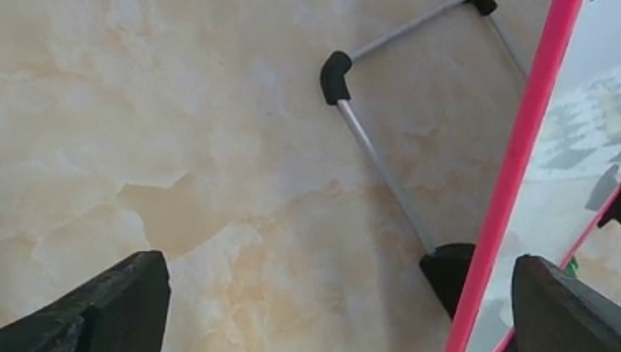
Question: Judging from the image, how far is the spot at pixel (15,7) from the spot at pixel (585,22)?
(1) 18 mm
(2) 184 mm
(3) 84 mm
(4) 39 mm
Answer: 2

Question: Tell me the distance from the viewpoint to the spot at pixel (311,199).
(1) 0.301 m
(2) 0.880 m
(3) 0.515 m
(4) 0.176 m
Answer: 1

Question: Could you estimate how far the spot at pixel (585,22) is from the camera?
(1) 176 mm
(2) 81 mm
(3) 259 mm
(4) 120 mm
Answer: 1

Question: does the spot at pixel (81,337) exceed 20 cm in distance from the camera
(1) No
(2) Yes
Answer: 1

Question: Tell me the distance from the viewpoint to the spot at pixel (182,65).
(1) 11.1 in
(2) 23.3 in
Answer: 1

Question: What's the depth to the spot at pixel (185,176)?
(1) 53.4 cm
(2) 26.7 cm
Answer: 2

